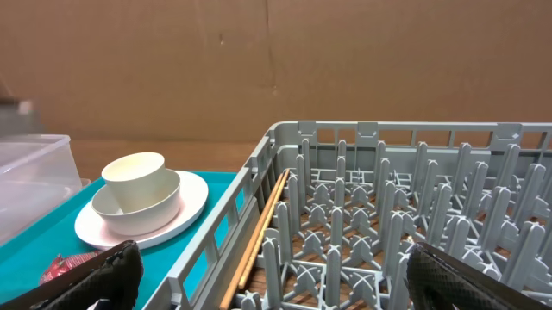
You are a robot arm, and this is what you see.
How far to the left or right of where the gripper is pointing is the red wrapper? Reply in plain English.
Close to 237 millimeters left.
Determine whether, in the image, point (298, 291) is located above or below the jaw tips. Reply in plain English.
In the image, point (298, 291) is below the jaw tips.
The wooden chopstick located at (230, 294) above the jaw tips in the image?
No.
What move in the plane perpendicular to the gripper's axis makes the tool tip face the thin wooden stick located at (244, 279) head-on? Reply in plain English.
The offset is 30 millimeters left and 158 millimeters down.
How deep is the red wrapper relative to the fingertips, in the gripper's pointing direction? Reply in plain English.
Estimated 159 millimeters.
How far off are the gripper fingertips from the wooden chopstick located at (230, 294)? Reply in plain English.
It's 195 millimeters.
